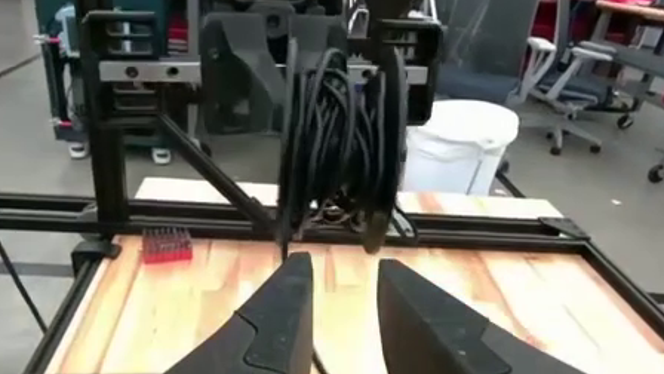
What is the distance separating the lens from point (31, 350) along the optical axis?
4.514 ft

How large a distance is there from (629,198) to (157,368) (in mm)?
3143

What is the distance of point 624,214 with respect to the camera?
273.5 cm

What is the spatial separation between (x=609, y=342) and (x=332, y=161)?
620 millimetres

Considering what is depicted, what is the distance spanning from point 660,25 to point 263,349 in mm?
4494

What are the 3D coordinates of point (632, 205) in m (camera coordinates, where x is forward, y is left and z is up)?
(2.864, -1.733, -0.109)

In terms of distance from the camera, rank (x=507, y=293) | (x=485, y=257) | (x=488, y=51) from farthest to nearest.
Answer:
(x=488, y=51), (x=485, y=257), (x=507, y=293)

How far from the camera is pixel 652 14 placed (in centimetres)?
332.3

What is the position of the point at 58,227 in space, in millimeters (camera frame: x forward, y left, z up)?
(657, 392, -58)

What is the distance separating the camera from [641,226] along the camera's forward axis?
263.3 centimetres

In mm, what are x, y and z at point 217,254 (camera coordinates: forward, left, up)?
(662, 162, -95)

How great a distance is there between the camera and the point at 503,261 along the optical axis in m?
0.74

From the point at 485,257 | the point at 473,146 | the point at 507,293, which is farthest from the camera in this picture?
the point at 473,146

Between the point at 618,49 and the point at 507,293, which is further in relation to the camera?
the point at 618,49

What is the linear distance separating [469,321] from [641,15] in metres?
4.24

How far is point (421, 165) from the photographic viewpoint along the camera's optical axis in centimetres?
190.9

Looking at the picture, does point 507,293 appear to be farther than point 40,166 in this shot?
No

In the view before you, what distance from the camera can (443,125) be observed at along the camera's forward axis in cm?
182.7

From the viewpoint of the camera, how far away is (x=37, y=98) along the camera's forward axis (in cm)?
312.8

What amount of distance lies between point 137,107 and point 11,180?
2.42 meters

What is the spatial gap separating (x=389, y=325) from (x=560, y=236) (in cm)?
79.0

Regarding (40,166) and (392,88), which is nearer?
(392,88)

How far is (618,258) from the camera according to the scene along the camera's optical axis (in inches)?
91.02
